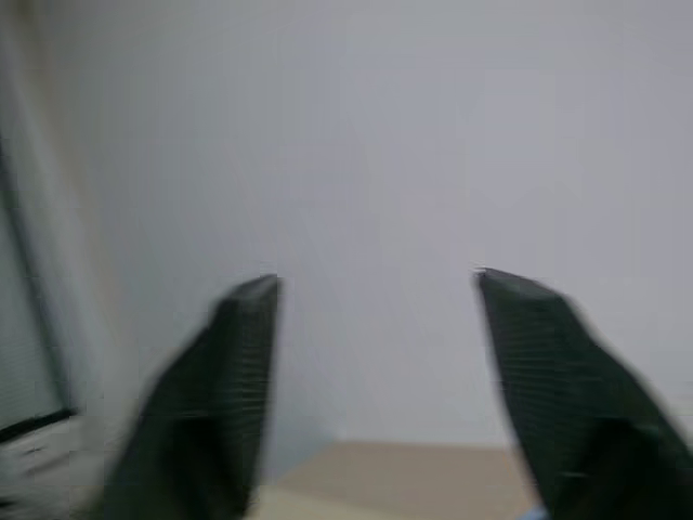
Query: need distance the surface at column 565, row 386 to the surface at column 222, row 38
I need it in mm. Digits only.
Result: 980
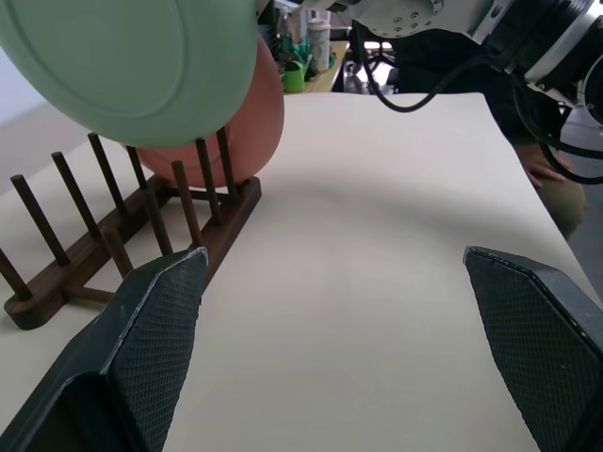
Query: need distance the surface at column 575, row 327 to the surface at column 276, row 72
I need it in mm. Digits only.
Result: 287
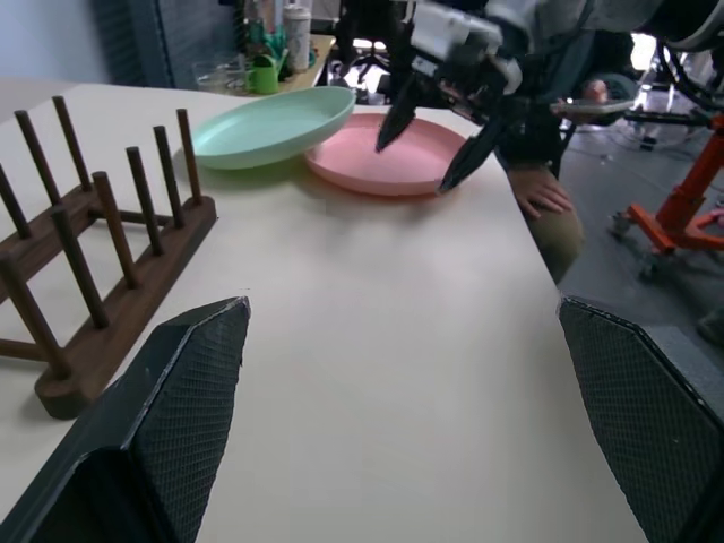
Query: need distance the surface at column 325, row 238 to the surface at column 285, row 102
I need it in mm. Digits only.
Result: 286
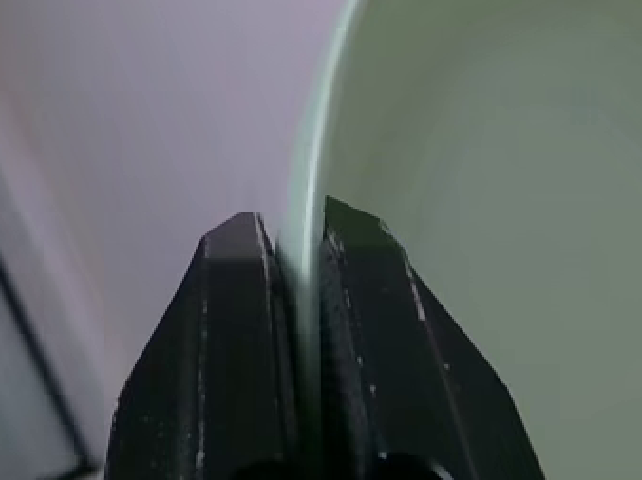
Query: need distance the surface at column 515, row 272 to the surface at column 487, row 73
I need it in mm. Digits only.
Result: 36
